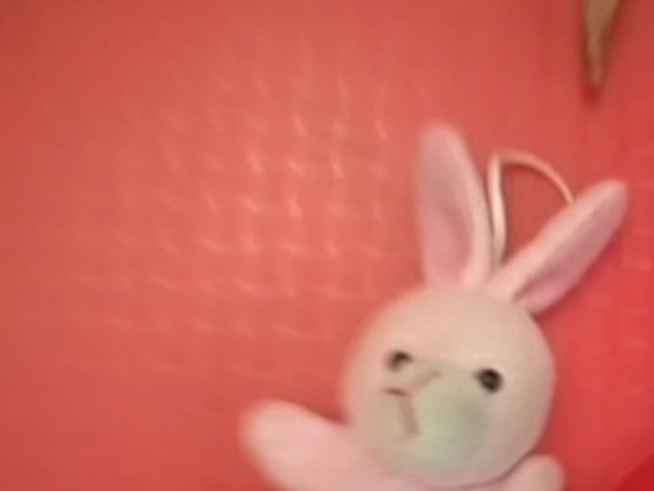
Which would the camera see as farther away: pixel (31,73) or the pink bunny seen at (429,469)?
pixel (31,73)
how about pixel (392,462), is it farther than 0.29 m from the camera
no
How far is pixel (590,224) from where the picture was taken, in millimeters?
154
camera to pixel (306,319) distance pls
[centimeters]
16
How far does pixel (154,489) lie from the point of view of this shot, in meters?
0.16
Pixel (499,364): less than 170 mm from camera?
yes
